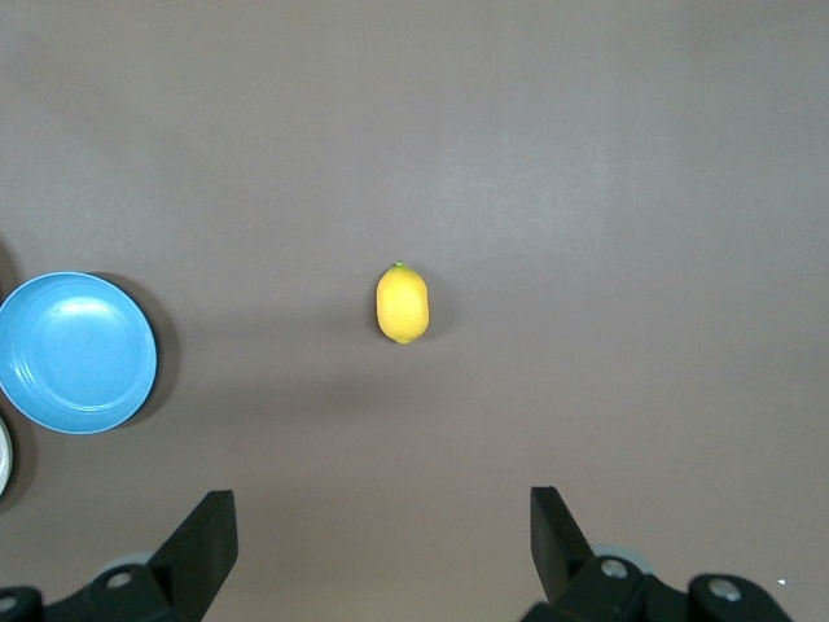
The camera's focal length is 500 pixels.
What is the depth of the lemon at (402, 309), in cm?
57.5
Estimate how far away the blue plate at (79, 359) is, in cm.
61.6
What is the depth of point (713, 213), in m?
0.586
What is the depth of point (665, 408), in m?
0.617
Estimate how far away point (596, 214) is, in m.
0.588
